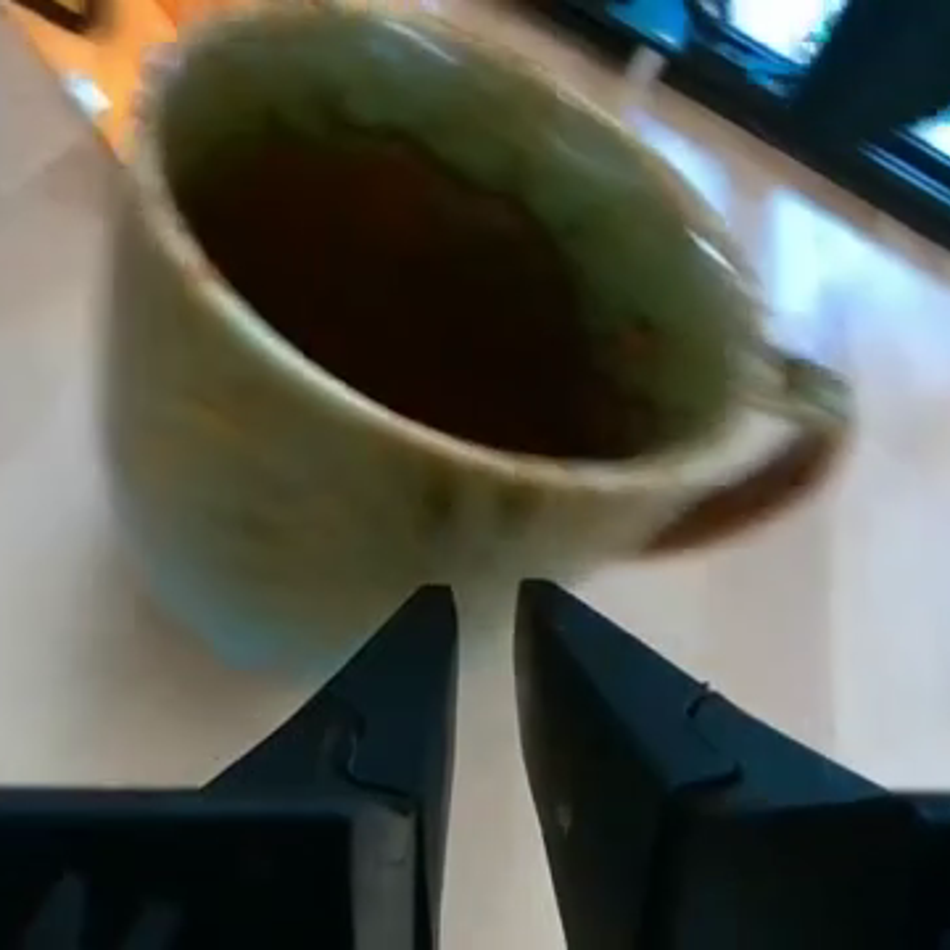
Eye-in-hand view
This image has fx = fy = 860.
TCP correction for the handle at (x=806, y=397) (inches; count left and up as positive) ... -2.4, +0.7
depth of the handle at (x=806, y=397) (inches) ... 5.9
